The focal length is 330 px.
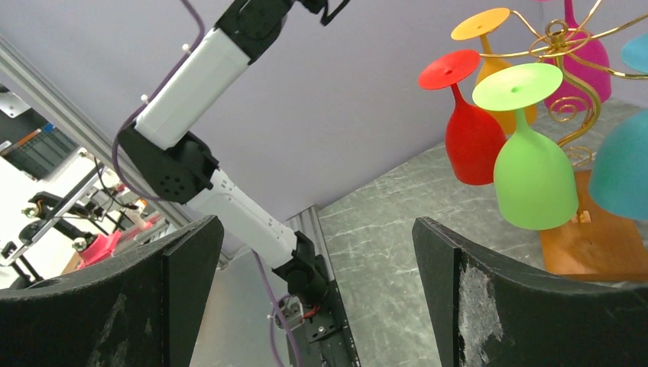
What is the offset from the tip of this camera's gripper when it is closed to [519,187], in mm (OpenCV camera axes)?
(209, -13, 204)

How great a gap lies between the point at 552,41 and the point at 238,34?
351mm

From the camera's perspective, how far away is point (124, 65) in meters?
0.660

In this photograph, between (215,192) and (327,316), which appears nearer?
(215,192)

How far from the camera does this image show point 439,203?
0.716 metres

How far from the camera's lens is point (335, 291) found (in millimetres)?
662

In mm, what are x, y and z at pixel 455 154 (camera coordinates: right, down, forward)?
(173, -38, 456)

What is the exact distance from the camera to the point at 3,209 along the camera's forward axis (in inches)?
105.91

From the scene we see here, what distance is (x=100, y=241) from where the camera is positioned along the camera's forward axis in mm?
1391

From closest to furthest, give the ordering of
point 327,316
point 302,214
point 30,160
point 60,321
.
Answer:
1. point 60,321
2. point 327,316
3. point 302,214
4. point 30,160

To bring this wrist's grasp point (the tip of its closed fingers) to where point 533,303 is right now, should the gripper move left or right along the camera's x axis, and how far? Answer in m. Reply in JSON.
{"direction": "right", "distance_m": 0.044}

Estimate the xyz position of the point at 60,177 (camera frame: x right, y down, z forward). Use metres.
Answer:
(-2.729, -0.043, 3.323)

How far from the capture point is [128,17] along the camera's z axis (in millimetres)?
621

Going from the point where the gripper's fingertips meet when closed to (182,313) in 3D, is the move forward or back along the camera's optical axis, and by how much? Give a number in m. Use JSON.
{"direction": "back", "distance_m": 0.041}

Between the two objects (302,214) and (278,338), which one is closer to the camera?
(278,338)

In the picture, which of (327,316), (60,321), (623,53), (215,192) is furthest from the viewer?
(327,316)

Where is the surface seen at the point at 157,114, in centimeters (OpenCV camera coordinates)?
(-21.4, -8.4, 40.9)

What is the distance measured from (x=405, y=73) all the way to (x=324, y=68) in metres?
0.196

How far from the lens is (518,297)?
0.067 m

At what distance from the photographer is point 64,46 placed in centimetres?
62.3

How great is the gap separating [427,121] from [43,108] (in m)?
0.860

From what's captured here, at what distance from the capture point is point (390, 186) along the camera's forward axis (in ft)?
2.736

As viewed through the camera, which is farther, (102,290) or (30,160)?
(30,160)

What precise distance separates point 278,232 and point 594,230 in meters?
0.494

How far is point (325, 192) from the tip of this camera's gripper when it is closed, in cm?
75.6

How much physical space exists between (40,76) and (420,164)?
2.735ft

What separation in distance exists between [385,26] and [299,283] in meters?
0.564
